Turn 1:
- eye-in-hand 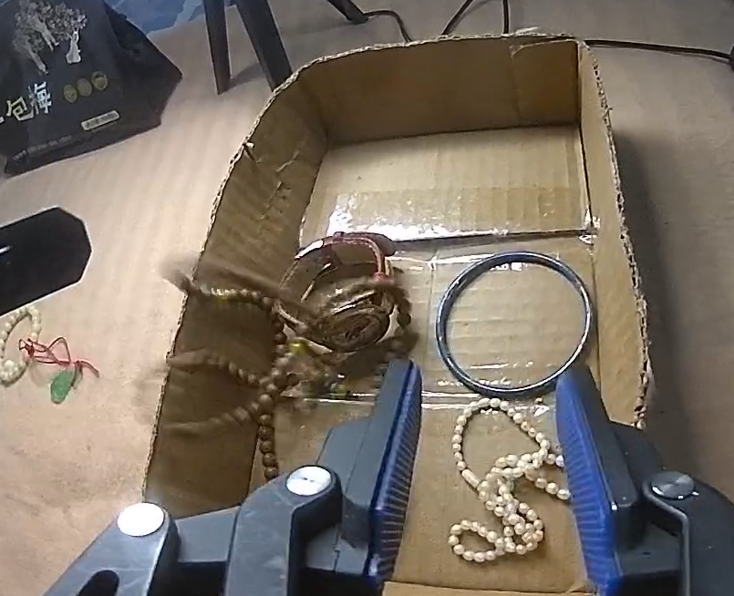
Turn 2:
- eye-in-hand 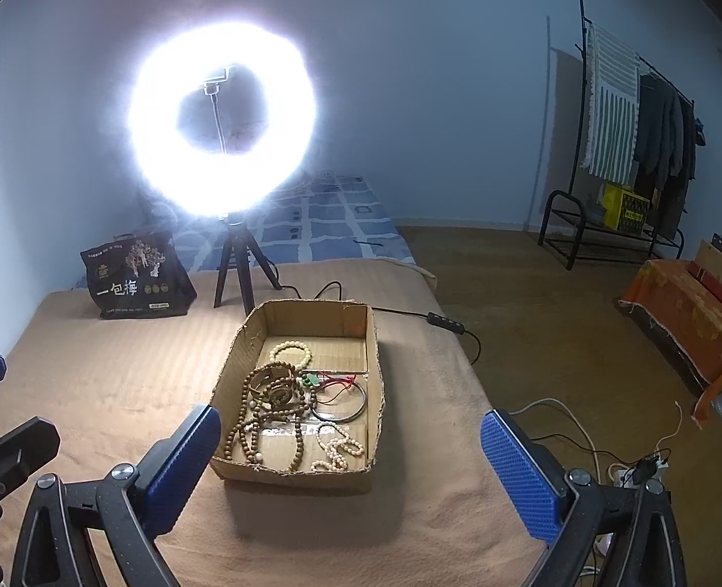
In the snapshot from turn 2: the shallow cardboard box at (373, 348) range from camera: 39 cm.
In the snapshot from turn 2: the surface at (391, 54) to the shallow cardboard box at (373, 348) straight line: 166 cm.
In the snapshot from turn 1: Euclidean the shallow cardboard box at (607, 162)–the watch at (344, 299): 13 cm.
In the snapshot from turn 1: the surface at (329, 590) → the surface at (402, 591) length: 15 cm.
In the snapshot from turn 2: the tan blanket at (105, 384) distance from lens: 36 cm.
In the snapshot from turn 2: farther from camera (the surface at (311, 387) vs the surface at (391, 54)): The surface at (391, 54).
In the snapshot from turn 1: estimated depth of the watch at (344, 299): 25 cm.
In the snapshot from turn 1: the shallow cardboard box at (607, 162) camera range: 21 cm.
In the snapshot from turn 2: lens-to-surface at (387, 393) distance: 39 cm.
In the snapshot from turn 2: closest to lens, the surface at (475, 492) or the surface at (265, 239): The surface at (475, 492).
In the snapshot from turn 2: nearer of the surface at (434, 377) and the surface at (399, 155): The surface at (434, 377).
